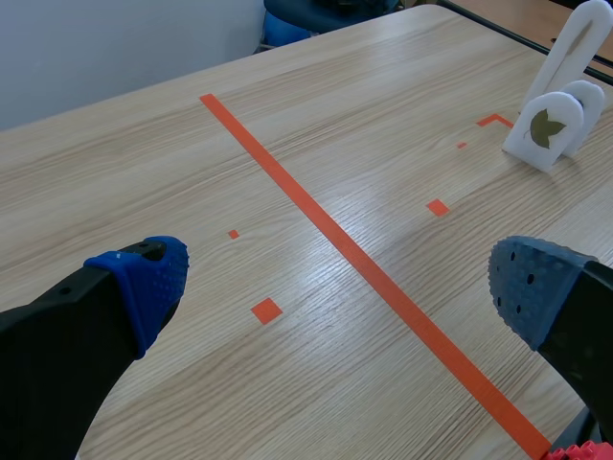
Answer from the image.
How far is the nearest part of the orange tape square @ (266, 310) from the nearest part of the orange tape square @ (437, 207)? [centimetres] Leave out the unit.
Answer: 19.9
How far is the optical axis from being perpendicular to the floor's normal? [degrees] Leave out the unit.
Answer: 52
